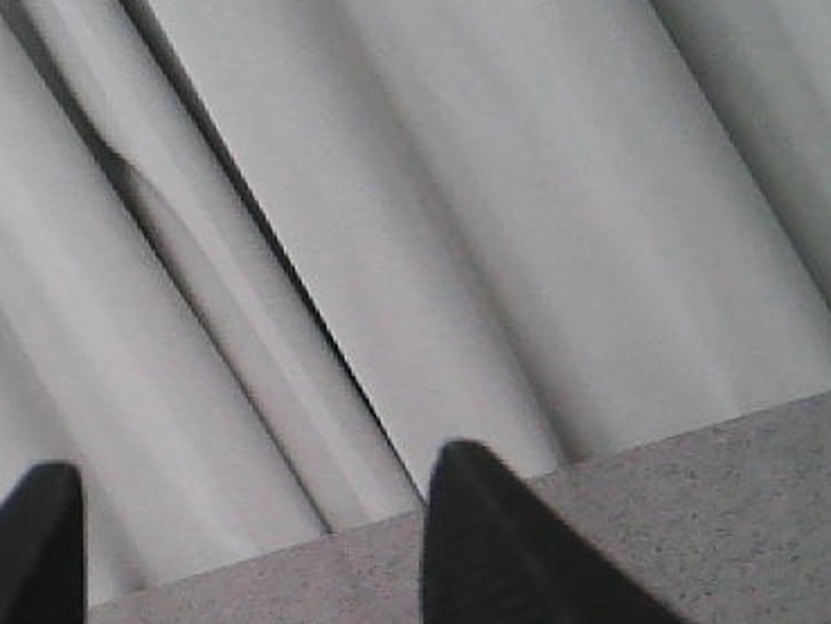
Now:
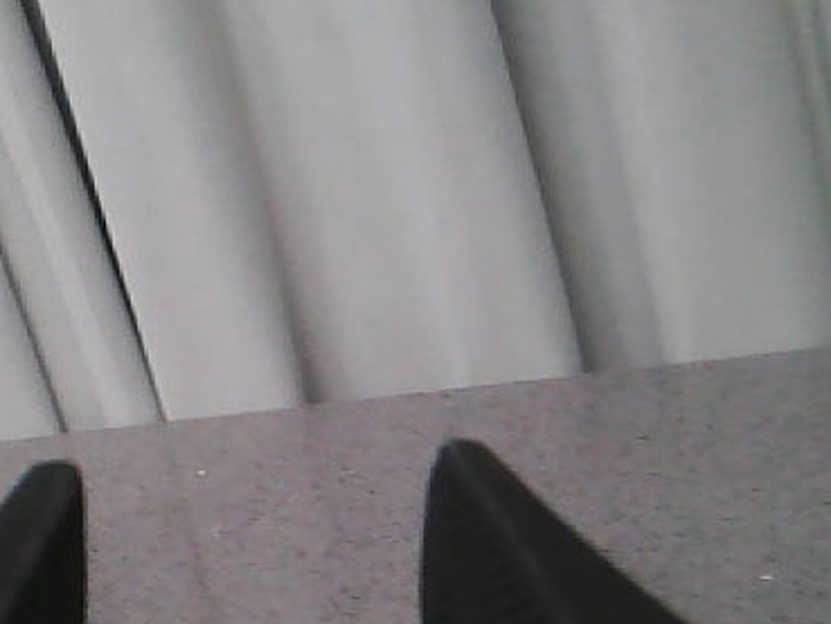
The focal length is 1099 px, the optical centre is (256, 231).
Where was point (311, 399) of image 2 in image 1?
[573, 459]
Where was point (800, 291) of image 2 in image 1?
out of view
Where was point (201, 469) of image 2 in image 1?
hidden
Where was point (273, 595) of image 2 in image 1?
out of view
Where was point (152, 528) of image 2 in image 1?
hidden
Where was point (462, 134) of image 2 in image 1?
[666, 159]
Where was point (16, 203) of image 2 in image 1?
[238, 320]
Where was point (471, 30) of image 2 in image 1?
[650, 53]
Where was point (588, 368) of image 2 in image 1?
out of view
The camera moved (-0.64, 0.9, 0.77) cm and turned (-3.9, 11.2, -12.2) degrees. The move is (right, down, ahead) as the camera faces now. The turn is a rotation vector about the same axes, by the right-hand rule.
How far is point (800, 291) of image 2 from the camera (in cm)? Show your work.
In image 1: out of view, so can't triangulate
Estimated depth ≈ 59.0 cm
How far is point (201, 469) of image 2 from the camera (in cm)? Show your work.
In image 1: hidden, so can't triangulate
Estimated depth ≈ 63.0 cm
